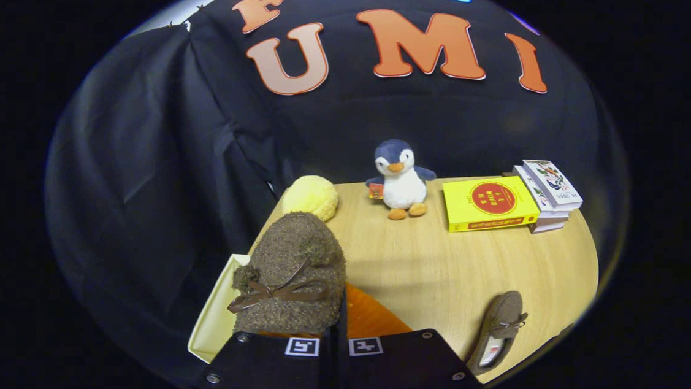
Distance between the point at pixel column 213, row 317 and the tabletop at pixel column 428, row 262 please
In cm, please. 45.1cm
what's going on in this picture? a gripper is at a wooden table with brown shoes, a plush penguin, a fluffy yellow ball and some boxes or books on it, in front of a black cloth with big orange letters.
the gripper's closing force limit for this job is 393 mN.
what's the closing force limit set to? it's set to 393 mN.
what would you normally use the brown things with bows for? they're shoes, so you'd wear them on your feet.
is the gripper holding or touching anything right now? yeah, it looks like it's holding a fuzzy brown shoe with a bow.
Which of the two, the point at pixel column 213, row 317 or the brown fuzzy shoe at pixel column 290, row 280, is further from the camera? the point at pixel column 213, row 317
